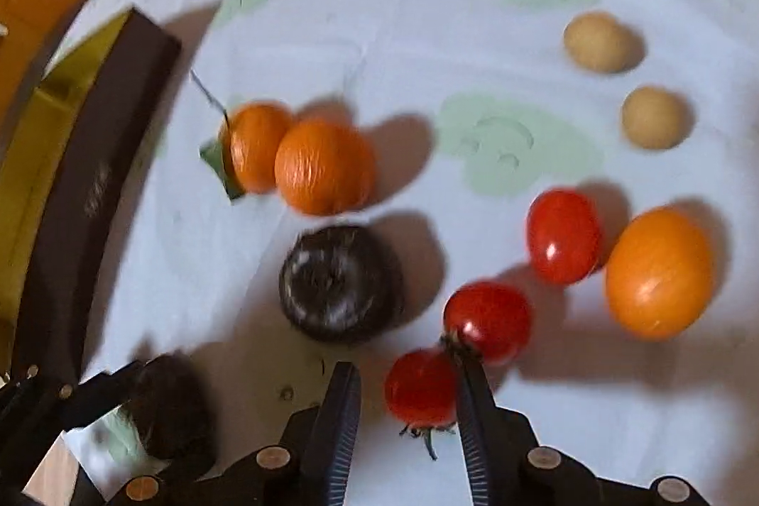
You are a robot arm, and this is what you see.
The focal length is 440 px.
Suppose the image is cut in two down the middle and only the left piece is saved. Is the small pale fruit at column 654, row 116 in the saved piece? -> no
Would tapping the small pale fruit at column 654, row 116 from the left move it closer to the middle of the image? -> no
If a cloth were dragged sideways across the view toward the right, which would be the final one it met, the orange oval fruit at column 662, row 260 or the red cherry tomato at column 488, row 315? -> the orange oval fruit
If someone pokes the left side of the orange oval fruit at column 662, row 260 from the camera's perspective, does it slide farther or closer with respect to the red cherry tomato at column 488, row 315? -> farther
